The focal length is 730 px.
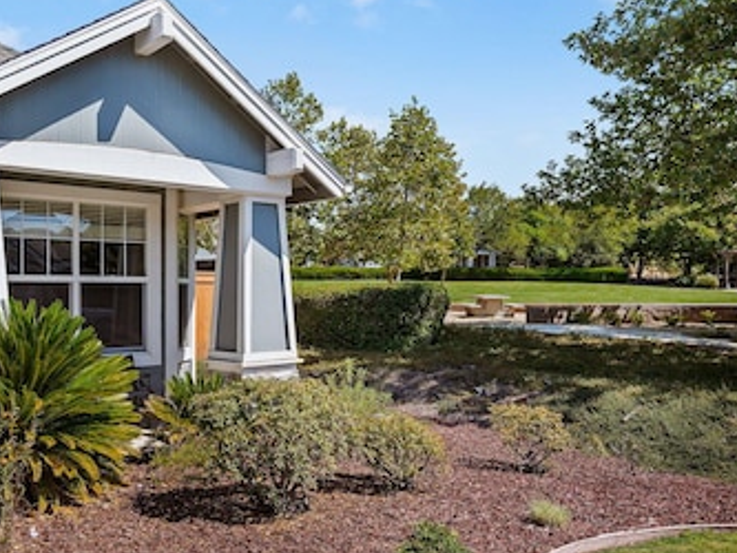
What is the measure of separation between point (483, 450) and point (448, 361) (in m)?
5.80

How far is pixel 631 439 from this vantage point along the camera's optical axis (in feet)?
27.8

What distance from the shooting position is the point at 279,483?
17.6 feet

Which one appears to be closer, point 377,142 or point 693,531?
point 693,531

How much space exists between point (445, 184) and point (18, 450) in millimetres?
17063

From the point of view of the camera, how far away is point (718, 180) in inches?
450

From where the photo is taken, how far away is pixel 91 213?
8442 millimetres

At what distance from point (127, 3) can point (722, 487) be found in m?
7.46

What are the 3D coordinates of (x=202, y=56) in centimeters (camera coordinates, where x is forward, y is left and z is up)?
(769, 178, 234)

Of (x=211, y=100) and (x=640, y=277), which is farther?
(x=640, y=277)

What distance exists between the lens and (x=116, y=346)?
346 inches

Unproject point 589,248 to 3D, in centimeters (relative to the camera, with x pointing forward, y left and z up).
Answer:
(5281, -1523, 186)

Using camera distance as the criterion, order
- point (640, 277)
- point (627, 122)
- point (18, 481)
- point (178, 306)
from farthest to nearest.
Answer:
point (640, 277)
point (627, 122)
point (178, 306)
point (18, 481)

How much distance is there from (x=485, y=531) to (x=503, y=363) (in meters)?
8.19

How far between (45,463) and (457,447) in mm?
4387

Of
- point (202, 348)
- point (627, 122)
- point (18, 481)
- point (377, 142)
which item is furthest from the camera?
point (377, 142)

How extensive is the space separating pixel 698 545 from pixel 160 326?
20.6 ft

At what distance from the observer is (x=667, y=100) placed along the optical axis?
13.6 metres

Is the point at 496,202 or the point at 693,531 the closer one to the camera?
the point at 693,531

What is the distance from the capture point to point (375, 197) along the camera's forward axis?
68.9ft

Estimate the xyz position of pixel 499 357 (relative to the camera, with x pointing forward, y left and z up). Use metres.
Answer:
(14.18, -2.44, -1.56)

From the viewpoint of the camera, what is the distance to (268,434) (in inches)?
205

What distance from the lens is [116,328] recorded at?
877 centimetres
